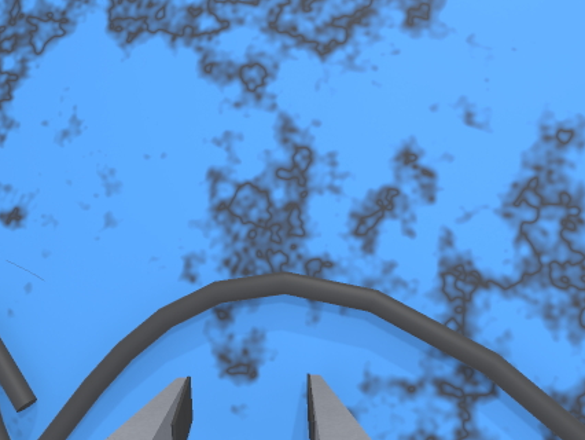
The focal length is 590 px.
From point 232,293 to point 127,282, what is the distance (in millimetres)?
32

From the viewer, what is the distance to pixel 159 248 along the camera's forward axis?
16.1 centimetres

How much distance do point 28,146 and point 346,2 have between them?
101 millimetres

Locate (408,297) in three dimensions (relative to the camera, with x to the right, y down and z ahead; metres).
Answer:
(0.029, 0.019, 0.150)

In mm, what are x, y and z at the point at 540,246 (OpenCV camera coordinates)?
(60, 7, 147)

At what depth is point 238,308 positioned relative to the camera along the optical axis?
15.6 cm

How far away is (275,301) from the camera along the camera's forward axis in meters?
0.15

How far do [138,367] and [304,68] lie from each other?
0.09m

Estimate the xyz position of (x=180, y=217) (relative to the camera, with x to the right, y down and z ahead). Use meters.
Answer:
(-0.031, -0.001, 0.161)

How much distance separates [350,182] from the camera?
156mm

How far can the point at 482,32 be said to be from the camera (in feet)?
0.51

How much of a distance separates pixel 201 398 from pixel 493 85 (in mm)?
111

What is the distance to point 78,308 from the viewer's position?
16.2 cm

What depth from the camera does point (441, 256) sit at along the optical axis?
0.492 feet

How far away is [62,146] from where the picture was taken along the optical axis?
0.17 metres

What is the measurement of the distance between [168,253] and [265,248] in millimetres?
27

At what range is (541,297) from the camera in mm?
145
